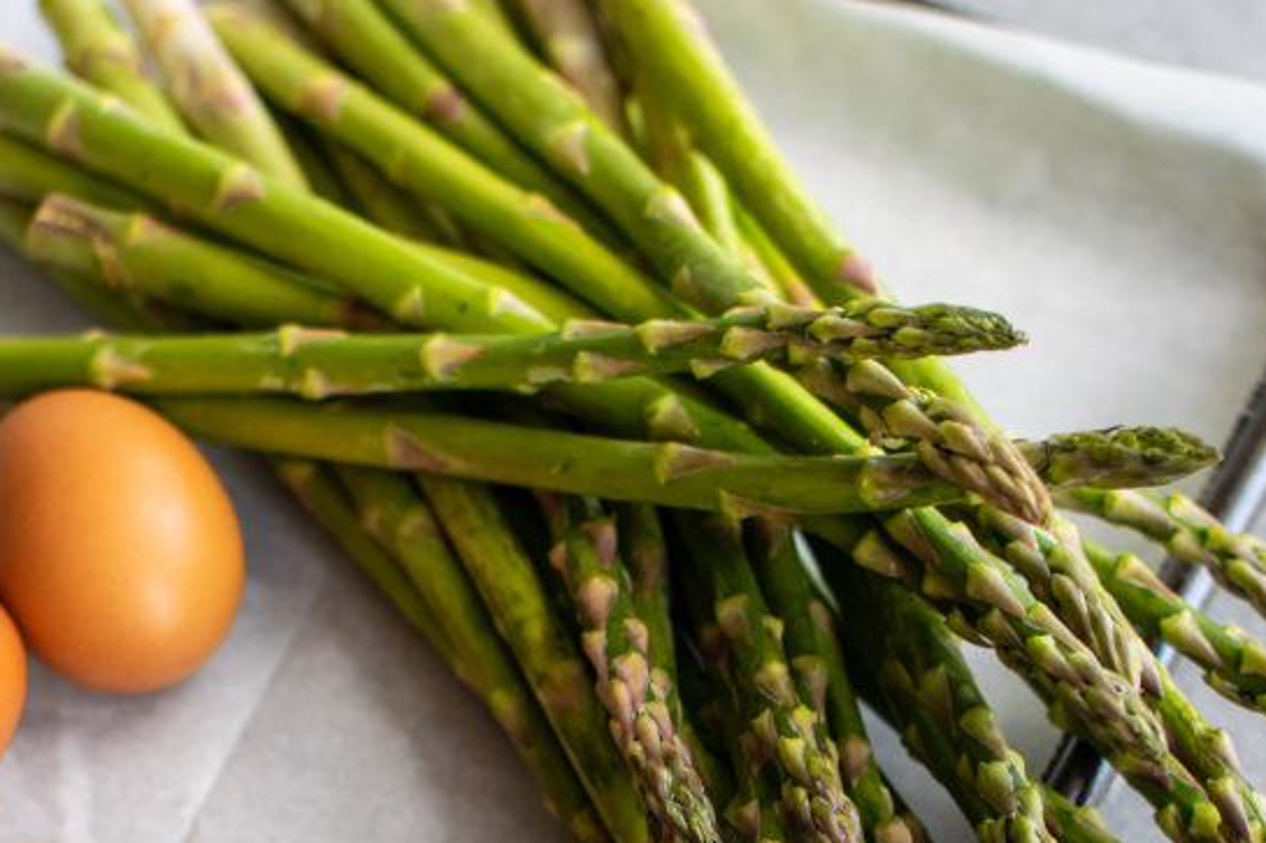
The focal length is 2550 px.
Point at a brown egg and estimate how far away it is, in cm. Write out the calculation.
Pixel: (105, 539)
Endpoints: (22, 402), (189, 672)
Apparent size = √((189 − 22)² + (672 − 402)²) = 317 px
Real size ≈ 5.5 cm
Depth = focal length × real size / apparent size = 2550 × 5.5 / 317 = 44.2 cm
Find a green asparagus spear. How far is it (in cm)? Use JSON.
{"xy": [166, 163], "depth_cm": 46.9}
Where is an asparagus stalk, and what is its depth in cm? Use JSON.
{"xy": [595, 163], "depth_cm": 46.2}
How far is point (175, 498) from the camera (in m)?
0.45
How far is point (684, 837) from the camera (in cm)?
40.9
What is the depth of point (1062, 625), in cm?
39.7
